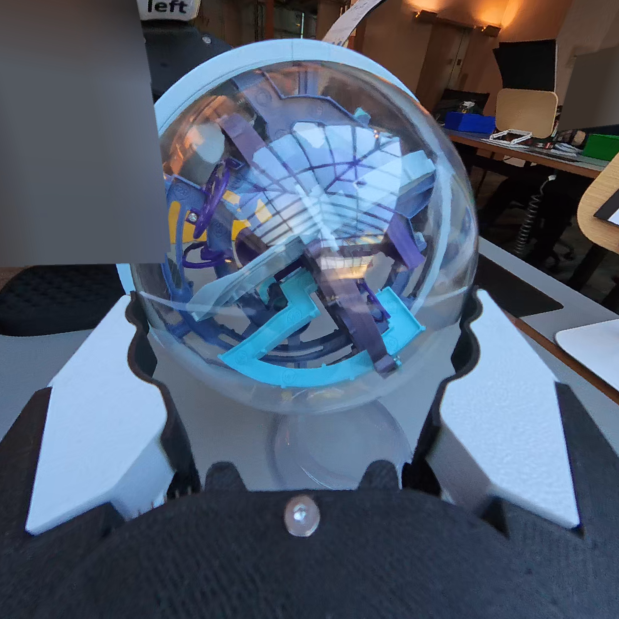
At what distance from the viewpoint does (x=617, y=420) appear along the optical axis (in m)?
0.299

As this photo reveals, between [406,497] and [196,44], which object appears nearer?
[406,497]

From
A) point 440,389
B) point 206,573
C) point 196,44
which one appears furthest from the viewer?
point 196,44

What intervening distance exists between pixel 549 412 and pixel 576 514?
0.074 feet

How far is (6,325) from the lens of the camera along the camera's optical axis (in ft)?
0.991

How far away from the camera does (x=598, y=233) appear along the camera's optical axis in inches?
12.74

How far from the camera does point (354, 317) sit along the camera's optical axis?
0.338 feet

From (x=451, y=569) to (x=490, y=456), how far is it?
25 millimetres

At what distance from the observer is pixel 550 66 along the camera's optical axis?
144.6cm

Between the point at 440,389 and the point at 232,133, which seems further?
the point at 232,133

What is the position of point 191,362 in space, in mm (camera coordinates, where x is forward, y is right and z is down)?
(119, -45, 20)

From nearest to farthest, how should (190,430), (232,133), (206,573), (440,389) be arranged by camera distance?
(206,573) → (440,389) → (232,133) → (190,430)

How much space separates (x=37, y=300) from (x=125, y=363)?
0.339 meters

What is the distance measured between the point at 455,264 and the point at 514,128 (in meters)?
2.300

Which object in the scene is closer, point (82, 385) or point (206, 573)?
point (206, 573)

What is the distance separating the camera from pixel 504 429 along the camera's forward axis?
6.9cm

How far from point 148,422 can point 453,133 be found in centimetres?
239.8

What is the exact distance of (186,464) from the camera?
223mm

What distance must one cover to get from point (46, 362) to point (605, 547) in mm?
376

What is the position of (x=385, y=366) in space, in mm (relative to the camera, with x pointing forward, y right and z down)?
(113, 27, 20)

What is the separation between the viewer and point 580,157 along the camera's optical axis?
1.594m

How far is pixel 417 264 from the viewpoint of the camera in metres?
0.108

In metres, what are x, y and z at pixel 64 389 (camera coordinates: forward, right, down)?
(0.077, -0.061, 0.020)
